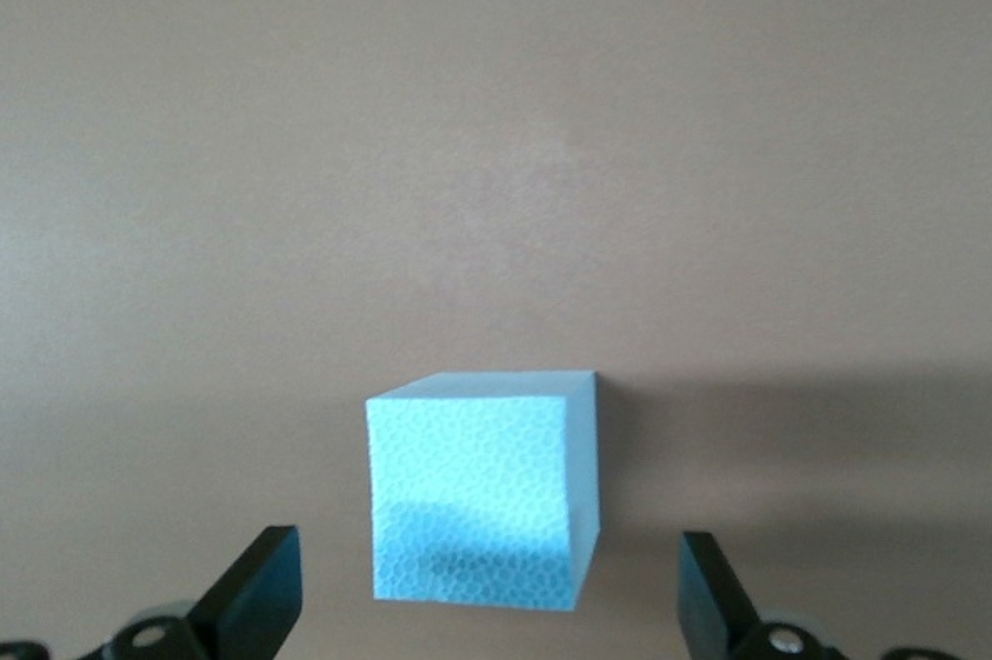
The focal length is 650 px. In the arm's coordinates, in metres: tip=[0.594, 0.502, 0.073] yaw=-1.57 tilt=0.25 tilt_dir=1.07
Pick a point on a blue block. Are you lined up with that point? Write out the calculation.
Blue block: at (484, 457)
Spot straight below the gripper: (509, 526)
Error right in the picture ~ -0.006 m
Error up in the picture ~ 0.019 m
Picture right, in the arm's axes = (cos(yaw), sin(yaw)) = (cos(-1.57), sin(-1.57)) = (0.001, -1.000)
Picture up, in the arm's axes = (-sin(yaw), cos(yaw)) = (1.000, 0.001)
Move = error right * picture right + error up * picture up = -0.006 * (0.001, -1.000) + 0.019 * (1.000, 0.001) = (0.019, 0.006) m
Goal = tip + move = (0.594, 0.502) + (0.019, 0.006) = (0.613, 0.508) m
Distance to move = sqrt(0.019**2 + 0.006**2) = 0.01992 m
Lined up (within 0.02 m)? 0.01992 < 0.02, so yes
